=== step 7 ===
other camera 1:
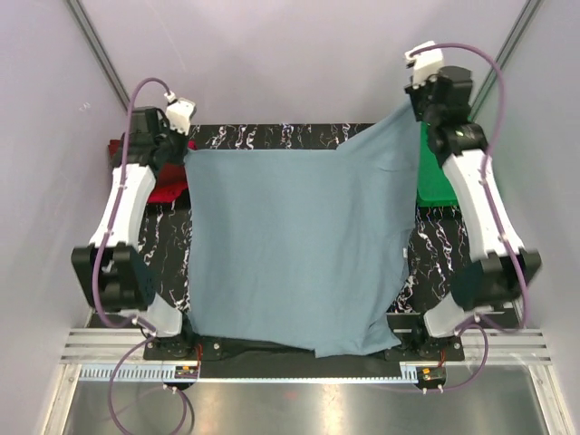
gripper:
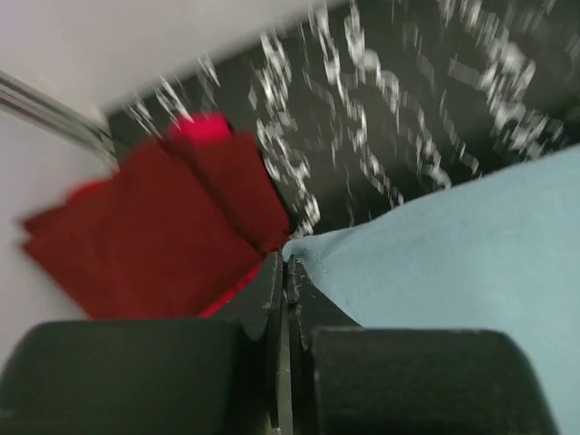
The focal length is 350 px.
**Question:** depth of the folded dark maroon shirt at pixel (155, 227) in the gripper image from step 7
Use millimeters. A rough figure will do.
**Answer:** From the look of it, the folded dark maroon shirt at pixel (155, 227) in the gripper image from step 7 is 378 millimetres from the camera.

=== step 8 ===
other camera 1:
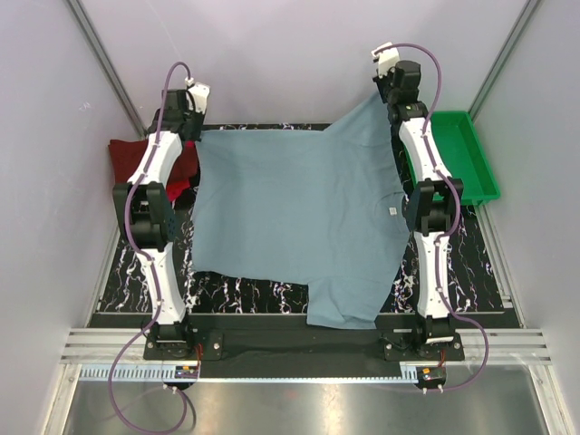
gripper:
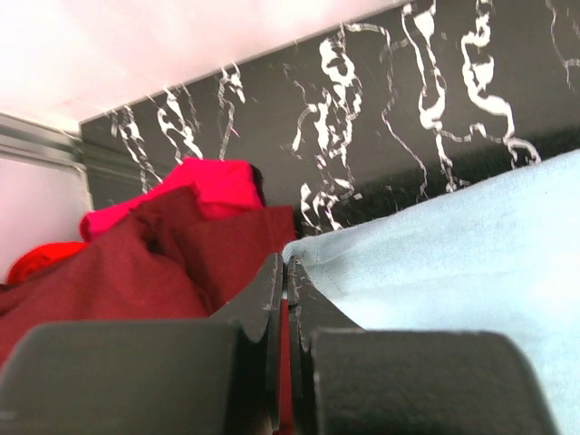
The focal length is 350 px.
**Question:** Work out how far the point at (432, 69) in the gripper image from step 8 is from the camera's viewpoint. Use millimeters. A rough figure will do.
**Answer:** The point at (432, 69) in the gripper image from step 8 lies at roughly 281 millimetres from the camera.

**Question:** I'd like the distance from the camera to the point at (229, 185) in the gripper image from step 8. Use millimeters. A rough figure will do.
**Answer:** The point at (229, 185) in the gripper image from step 8 sits 305 millimetres from the camera.

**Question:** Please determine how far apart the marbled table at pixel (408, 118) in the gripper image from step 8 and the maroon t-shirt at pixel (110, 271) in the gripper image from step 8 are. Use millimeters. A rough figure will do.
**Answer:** In the real scene, the marbled table at pixel (408, 118) in the gripper image from step 8 and the maroon t-shirt at pixel (110, 271) in the gripper image from step 8 are separated by 255 millimetres, point to point.

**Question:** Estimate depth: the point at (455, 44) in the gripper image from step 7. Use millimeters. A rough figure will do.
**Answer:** From the lens, the point at (455, 44) in the gripper image from step 7 is about 427 millimetres away.

